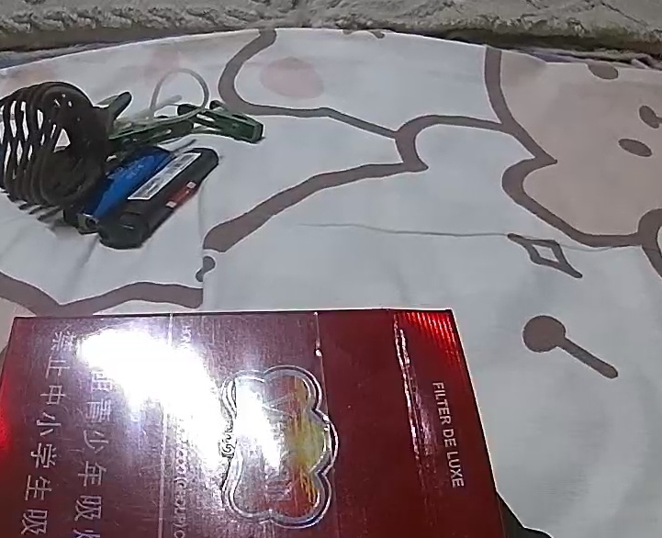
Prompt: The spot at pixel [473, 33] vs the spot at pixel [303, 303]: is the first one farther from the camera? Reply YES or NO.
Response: YES

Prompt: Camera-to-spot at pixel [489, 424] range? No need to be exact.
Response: approx. 159 millimetres

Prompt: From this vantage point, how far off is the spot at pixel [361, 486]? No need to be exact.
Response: approx. 85 millimetres

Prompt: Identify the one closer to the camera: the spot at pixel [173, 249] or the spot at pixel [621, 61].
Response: the spot at pixel [173, 249]

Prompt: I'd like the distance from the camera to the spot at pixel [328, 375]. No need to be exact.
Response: approx. 98 millimetres

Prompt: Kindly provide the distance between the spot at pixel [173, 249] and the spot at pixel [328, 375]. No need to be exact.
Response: approx. 147 millimetres

